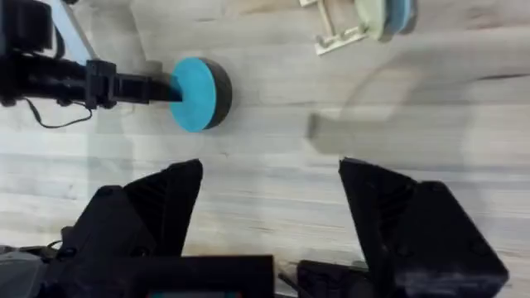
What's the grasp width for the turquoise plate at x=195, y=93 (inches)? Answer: It's about 3.2 inches across.
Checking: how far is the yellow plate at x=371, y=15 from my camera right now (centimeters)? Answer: Its depth is about 33.8 centimeters.
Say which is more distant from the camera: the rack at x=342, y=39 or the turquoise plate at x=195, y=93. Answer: That's the turquoise plate.
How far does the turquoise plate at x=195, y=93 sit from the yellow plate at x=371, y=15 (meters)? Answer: Straight line: 0.270 meters.
